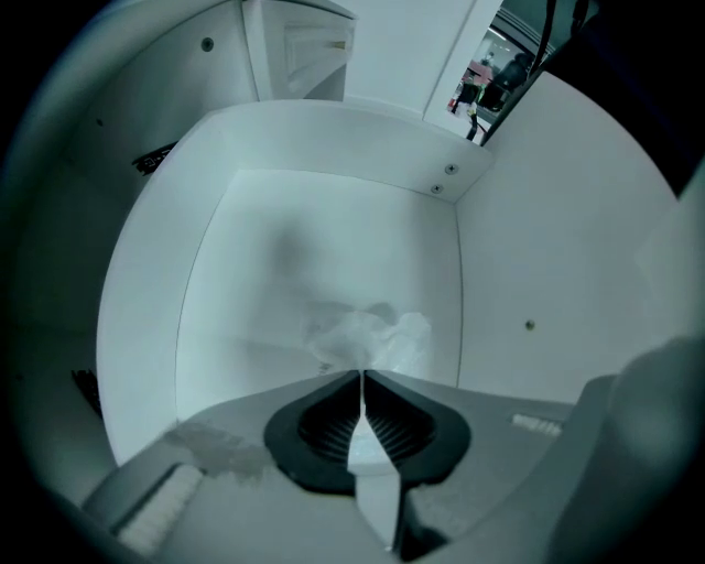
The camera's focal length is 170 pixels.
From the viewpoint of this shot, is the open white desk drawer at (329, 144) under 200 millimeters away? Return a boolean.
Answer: True
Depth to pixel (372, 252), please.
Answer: 155 millimeters.
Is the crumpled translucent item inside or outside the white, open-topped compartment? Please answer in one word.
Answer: Inside
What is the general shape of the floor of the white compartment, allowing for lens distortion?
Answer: Roughly rectangular
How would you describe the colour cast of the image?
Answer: The image has a cool, slightly blue-green cast.
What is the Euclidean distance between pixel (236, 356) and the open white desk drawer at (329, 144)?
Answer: 219 millimeters.
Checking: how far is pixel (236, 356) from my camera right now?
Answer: 123 millimeters.
